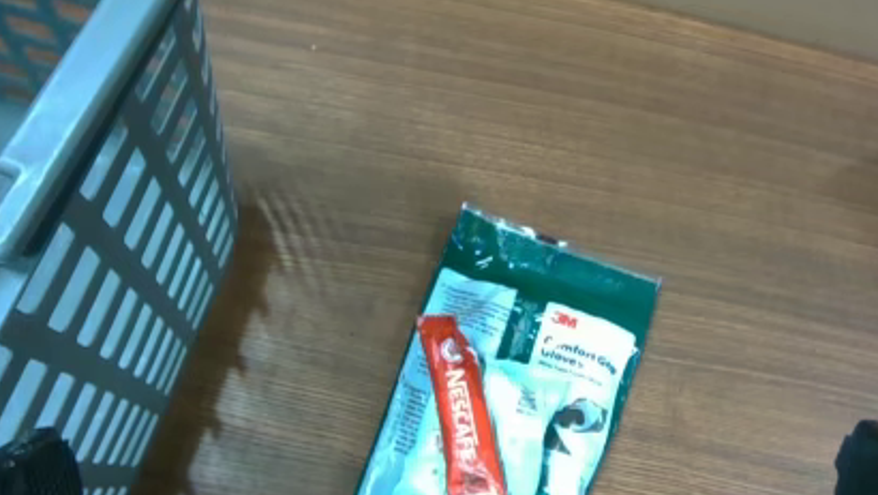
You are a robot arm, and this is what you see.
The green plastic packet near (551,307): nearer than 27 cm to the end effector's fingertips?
no

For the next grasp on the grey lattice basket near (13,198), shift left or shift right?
left

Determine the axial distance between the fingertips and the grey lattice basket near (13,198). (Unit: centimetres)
Roughly 6.6 cm.

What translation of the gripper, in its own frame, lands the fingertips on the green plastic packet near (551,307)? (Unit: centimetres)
Right 4.6 cm, down 16.7 cm, forward 29.4 cm.

